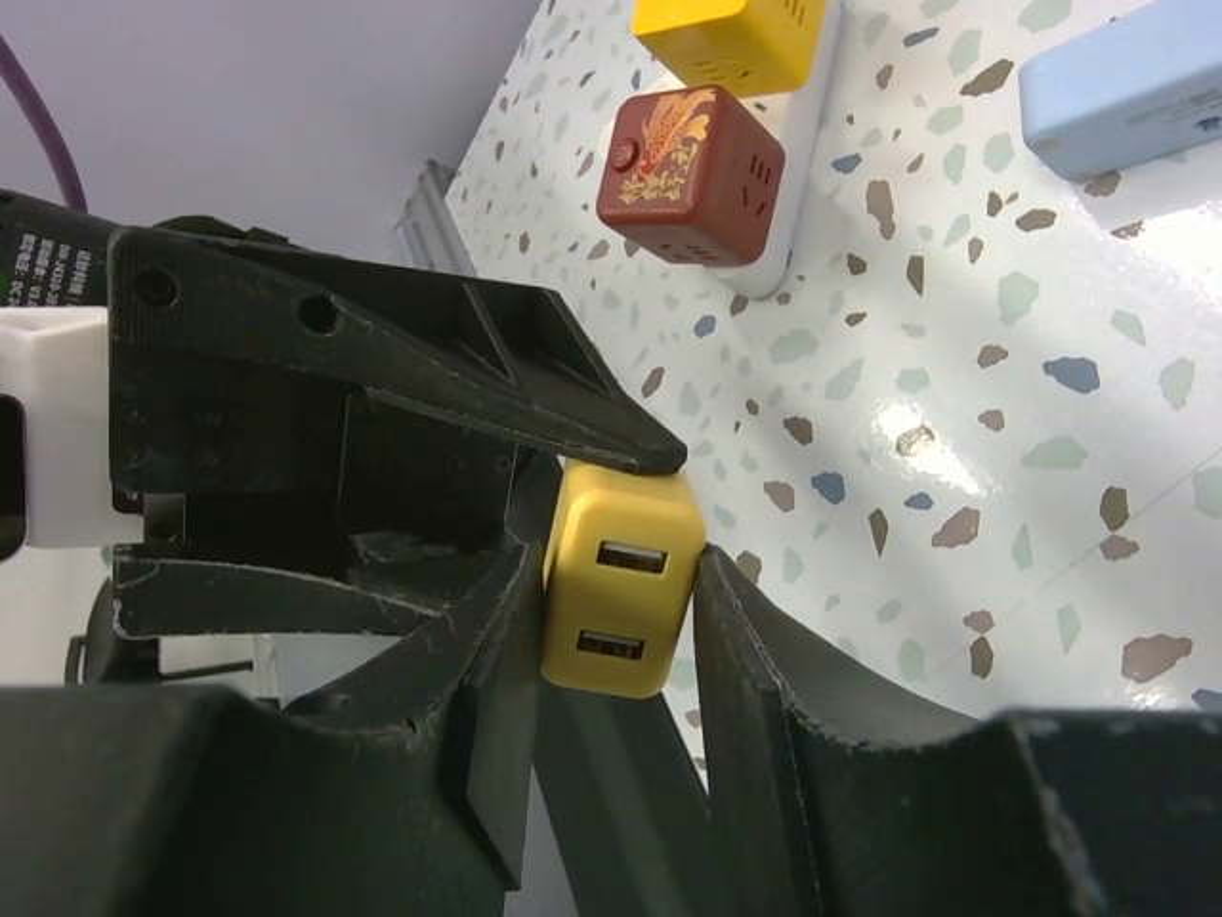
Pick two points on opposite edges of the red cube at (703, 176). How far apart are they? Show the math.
Real span ≈ 7.3 cm
Opposite edges: (609, 154), (775, 193)
Apparent span = sqrt((775 - 609)^2 + (193 - 154)^2) = 171 px
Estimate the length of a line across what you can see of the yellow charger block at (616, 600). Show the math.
Real span ≈ 4.2 cm
Opposite edges: (602, 693), (637, 476)
Apparent span = sqrt((637 - 602)^2 + (693 - 476)^2) = 220 px
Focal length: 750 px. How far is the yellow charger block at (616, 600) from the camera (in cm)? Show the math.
Distance from the camera = focal length * real span / apparent span = 750 * 4.2 / 220 = 14.3 cm
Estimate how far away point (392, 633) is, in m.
0.175
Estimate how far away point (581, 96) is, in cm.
53.4
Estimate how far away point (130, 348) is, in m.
0.164
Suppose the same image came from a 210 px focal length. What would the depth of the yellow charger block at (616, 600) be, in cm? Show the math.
Distance from the camera = focal length * real span / apparent span = 210 * 4.2 / 220 = 4.0 cm
